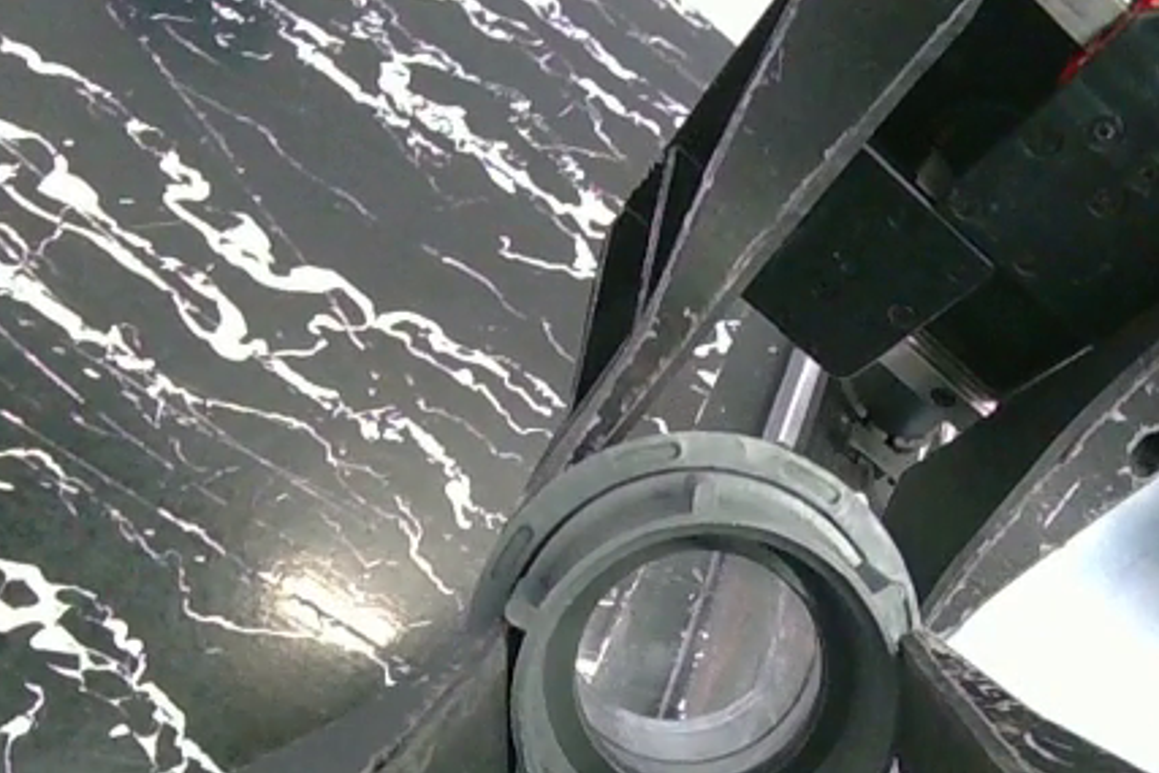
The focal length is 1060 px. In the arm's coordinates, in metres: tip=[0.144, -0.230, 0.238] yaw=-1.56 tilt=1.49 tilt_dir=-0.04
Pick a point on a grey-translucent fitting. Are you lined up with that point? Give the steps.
Grey-translucent fitting: at (688, 758)
Where the gripper would land, going straight down: (626, 709)
Gap right in the picture ≈ 0.009 m
Gap up in the picture ≈ -0.008 m
Picture right, in the arm's axes = (cos(yaw), sin(yaw)) = (cos(-1.56), sin(-1.56)) = (0.011, -1.000)
Picture up, in the arm's axes = (-sin(yaw), cos(yaw)) = (1.000, 0.011)
Move = gap right × picture right + gap up × picture up = 0.009 × (0.011, -1.000) + (-0.008) × (1.000, 0.011) = (-0.008, -0.009) m
Goal = tip + move = (0.144, -0.230) + (-0.008, -0.009) = (0.136, -0.239) m
Distance to move = √((-0.008)² + (-0.009)²) = 0.012 m
Lined up (within 0.02 m)? 0.012 < 0.02, so yes
